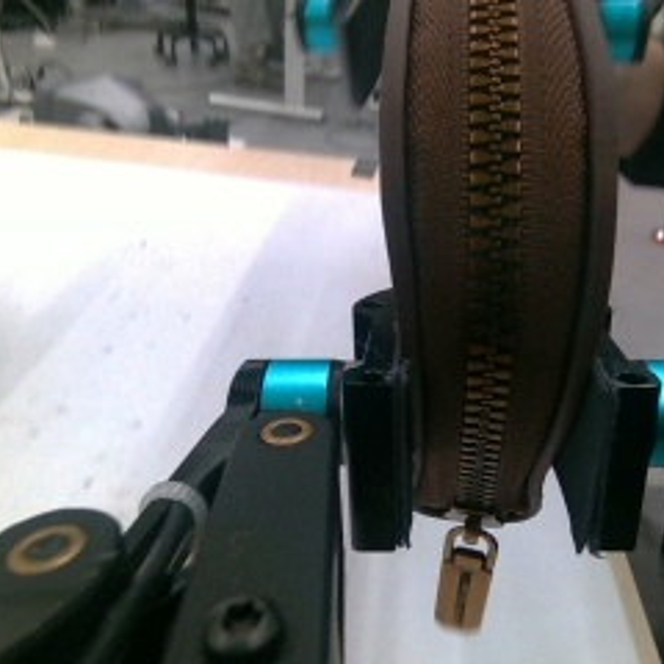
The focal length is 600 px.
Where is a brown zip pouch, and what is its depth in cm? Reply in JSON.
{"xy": [499, 95], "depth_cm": 7.0}
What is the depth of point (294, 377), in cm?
8.9
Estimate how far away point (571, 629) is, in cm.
20.3
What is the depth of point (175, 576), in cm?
6.1
